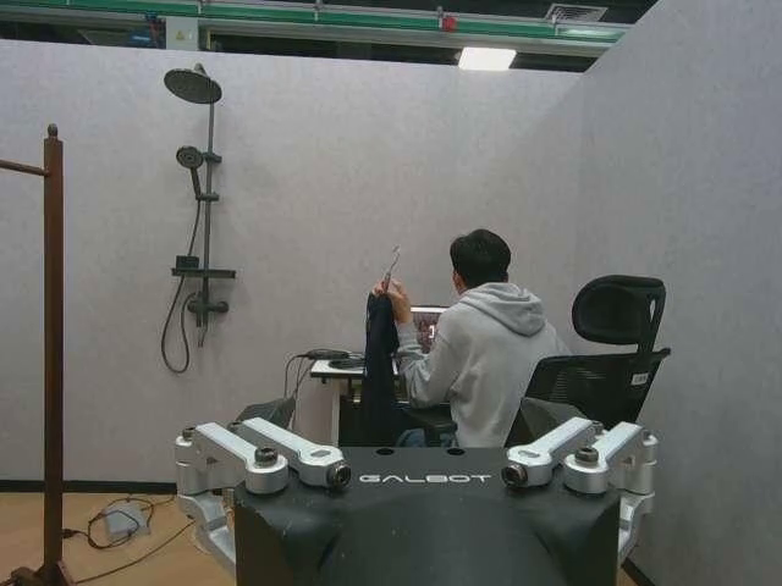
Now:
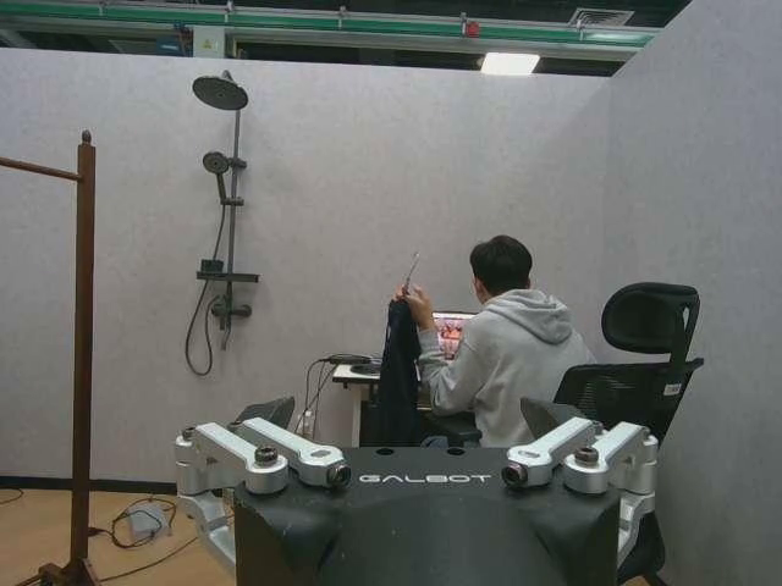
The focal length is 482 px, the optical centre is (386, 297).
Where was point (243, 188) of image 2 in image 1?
[218, 183]
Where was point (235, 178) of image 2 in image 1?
[209, 173]
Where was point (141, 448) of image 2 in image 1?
[117, 448]
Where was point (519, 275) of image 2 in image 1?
[498, 269]
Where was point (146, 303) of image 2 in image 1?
[119, 300]
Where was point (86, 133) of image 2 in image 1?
[52, 127]
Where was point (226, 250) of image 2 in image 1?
[202, 246]
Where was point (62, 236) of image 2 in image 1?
[31, 232]
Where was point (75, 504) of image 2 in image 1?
[47, 506]
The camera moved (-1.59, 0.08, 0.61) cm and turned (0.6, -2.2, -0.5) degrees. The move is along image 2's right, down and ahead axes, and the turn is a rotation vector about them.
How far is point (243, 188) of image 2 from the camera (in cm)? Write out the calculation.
Same point in image 1: (218, 183)
Lens distortion: small
Without the rotation = (218, 183) rotated by (-0.6, 2.2, 0.5) degrees = (240, 188)
Disparity in x = 240 - 243 = -3 px, too small to triangulate
Depth by eye ≈ 239.2 cm
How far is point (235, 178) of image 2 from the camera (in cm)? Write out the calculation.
Same point in image 1: (209, 173)
Lens distortion: small
Without the rotation = (209, 173) rotated by (-0.6, 2.2, 0.5) degrees = (231, 179)
Disparity in x = 231 - 235 = -4 px, too small to triangulate
Depth by eye ≈ 234.9 cm
